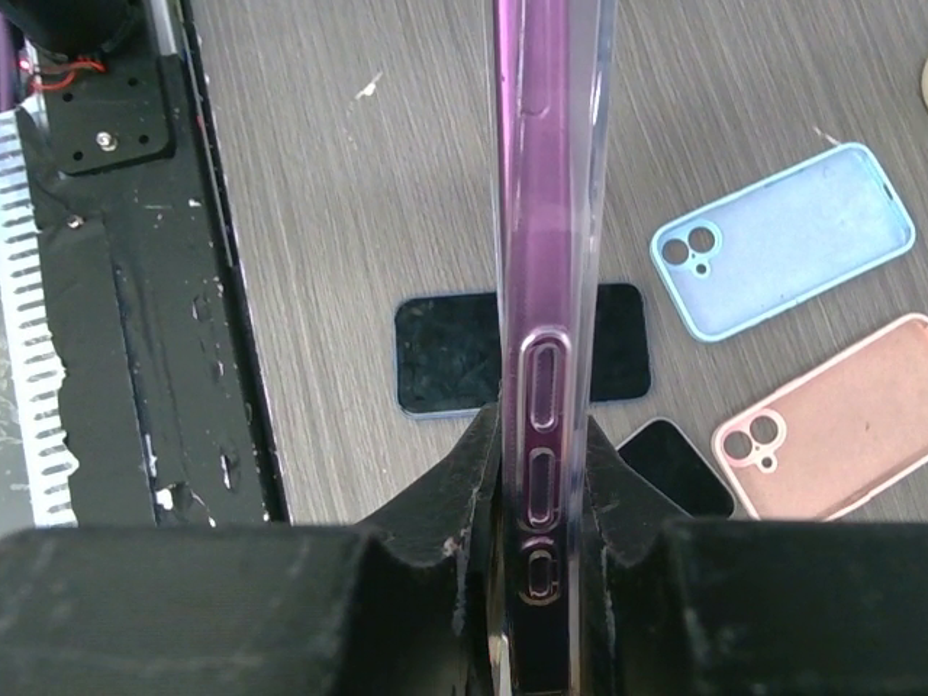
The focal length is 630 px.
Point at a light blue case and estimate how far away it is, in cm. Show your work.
Location: (783, 239)
Opposite edges: (669, 294), (893, 187)
Size in the image = √((893 − 669)² + (294 − 187)²) = 248 px
Actual size ≈ 15.6 cm
Distance from the camera = focal length × actual size ÷ size in the image = 630 × 15.6 ÷ 248 = 39.6 cm
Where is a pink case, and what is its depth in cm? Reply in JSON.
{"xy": [851, 421], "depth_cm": 36.1}
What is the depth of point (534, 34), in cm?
7.0
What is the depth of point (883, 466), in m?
0.357
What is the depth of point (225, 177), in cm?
38.7
